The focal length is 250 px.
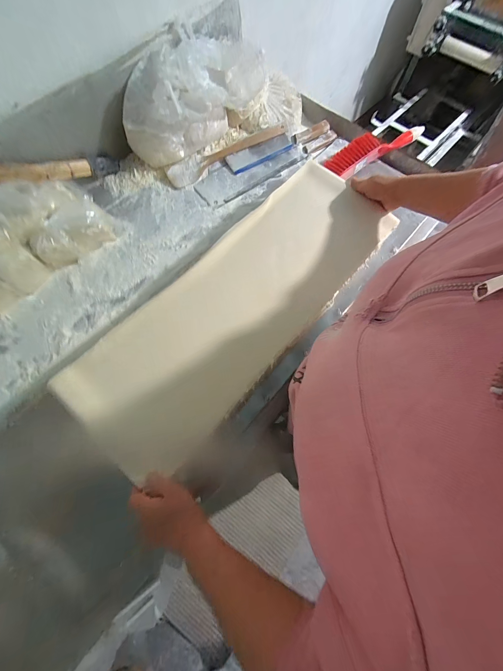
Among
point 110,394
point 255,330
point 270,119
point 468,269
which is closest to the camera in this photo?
point 468,269

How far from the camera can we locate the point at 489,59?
130.8 cm

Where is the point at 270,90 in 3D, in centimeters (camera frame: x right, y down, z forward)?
(5.8, -76.6, 79.4)

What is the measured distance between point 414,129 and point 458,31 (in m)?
1.237

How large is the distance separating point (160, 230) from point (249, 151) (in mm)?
371

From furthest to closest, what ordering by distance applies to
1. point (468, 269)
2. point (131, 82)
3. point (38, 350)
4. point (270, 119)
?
1. point (270, 119)
2. point (131, 82)
3. point (38, 350)
4. point (468, 269)

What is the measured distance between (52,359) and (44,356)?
0.026m

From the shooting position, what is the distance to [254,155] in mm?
770

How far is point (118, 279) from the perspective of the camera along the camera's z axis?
2.086 feet

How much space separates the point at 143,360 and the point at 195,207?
0.486 meters

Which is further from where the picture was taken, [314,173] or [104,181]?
[104,181]

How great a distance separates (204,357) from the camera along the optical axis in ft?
1.568

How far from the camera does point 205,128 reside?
0.710 metres

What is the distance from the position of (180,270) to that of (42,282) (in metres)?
0.328

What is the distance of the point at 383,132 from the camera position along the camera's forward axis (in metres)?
1.548

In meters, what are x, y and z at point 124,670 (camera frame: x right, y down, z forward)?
(-0.481, 1.268, 0.964)

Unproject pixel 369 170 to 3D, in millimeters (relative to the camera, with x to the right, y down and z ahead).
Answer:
(363, -507, 782)

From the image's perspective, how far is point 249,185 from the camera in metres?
0.743

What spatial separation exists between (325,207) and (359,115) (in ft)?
7.287

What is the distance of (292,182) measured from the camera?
584mm

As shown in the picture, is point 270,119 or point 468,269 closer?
point 468,269

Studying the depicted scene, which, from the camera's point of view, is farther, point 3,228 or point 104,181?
point 104,181

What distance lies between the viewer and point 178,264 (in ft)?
2.111
